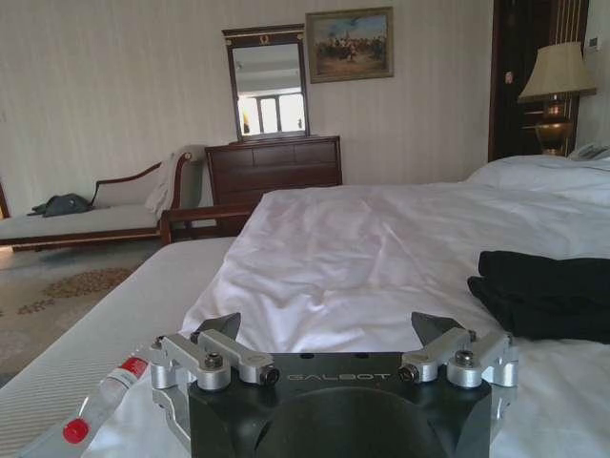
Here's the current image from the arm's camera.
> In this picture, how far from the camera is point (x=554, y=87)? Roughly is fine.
93 inches
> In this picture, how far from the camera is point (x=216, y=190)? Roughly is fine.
130 inches
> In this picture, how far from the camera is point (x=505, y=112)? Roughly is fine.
141 inches
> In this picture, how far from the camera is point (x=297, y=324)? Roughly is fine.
21 inches
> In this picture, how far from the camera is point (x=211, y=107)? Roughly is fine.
141 inches
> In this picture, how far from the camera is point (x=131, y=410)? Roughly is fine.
14 inches
